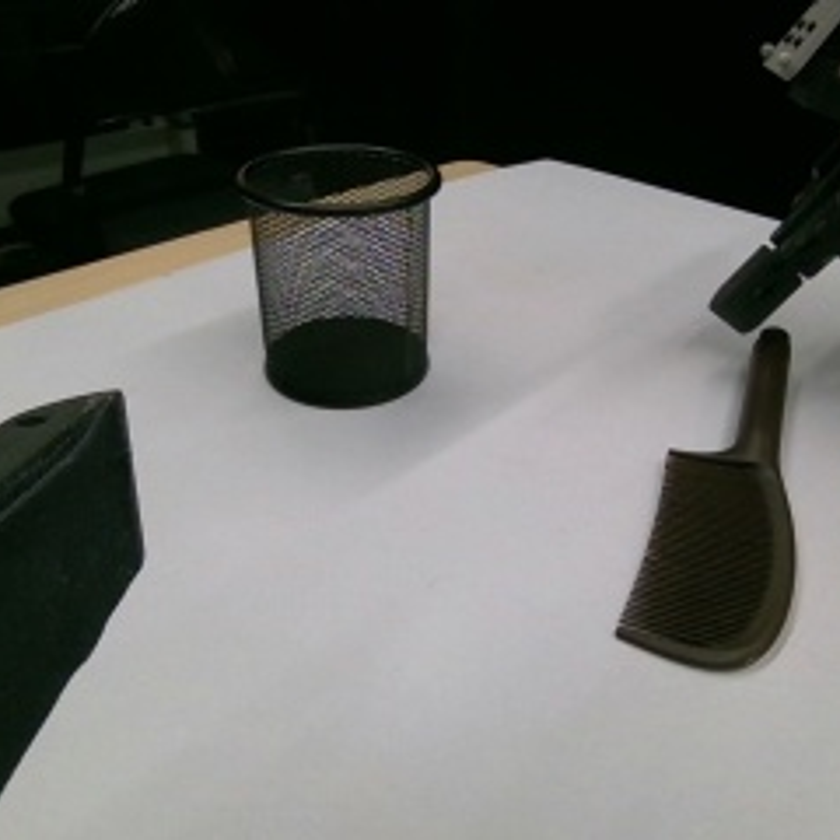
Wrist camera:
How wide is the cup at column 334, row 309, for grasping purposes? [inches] 2.9
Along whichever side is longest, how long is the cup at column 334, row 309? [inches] 5.0
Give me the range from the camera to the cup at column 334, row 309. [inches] 13.0
